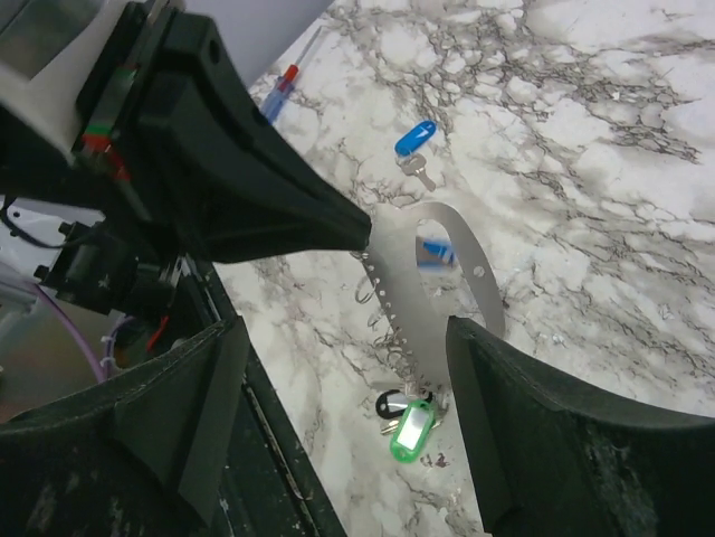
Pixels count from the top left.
### Estimate the camera's range to point <148, 484>.
8.2 cm, roughly.

### Find the distance between point <612, 206> and the camera.
About 33.0 cm.

### From the camera, how far is point <306, 144>?
Maybe 54.3 cm.

### Tell me how far into the scene point <547, 46> sits, measured from the camera.
Around 42.2 cm.

### What's the distance from my viewpoint to point <158, 86>?
Around 13.5 cm.

### Find the real distance, not the image one, between point <306, 144> and point <158, 86>.
Close to 42.0 cm.

### What's the camera's distance to point <177, 213>?
Approximately 17.3 cm.

### Tell me how far into the scene point <133, 237> sits, measured from the camera.
I'd say 17.4 cm.

